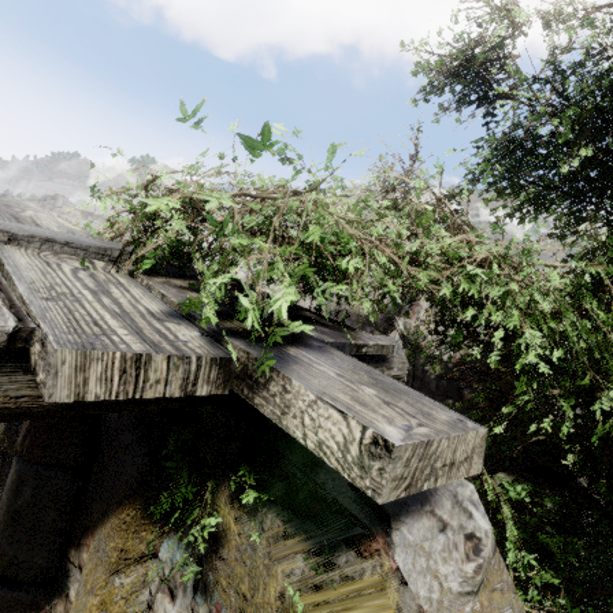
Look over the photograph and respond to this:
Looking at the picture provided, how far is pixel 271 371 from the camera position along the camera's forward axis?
1.45 metres

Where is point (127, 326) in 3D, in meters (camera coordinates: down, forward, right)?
(0.06, 1.50, -0.59)

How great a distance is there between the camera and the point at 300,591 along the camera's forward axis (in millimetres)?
2038

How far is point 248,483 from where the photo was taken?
218 cm

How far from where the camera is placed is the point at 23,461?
2801 millimetres

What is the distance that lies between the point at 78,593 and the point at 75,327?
2.00 meters

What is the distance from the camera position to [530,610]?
278cm

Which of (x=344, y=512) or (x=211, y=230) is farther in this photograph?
(x=344, y=512)

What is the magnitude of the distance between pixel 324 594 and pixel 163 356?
130 cm

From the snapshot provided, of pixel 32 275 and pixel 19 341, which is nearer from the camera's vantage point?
pixel 19 341

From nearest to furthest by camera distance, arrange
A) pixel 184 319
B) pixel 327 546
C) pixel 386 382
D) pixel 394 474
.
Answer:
pixel 394 474, pixel 386 382, pixel 184 319, pixel 327 546

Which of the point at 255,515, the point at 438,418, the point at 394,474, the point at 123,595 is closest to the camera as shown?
the point at 394,474

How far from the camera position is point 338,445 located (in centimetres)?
121

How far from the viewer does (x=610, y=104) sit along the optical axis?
3.98 m

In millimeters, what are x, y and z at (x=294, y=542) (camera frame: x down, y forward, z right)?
(1055, 2067, -46)

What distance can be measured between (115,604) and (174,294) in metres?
1.69

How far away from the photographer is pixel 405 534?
1850 mm

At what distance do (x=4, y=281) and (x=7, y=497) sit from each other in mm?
1773

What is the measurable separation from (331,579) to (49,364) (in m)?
1.48

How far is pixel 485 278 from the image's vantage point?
318 cm

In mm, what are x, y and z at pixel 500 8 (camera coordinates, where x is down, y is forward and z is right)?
(-3213, 4389, 2095)

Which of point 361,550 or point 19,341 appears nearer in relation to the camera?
point 19,341

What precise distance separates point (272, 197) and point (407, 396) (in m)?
1.16
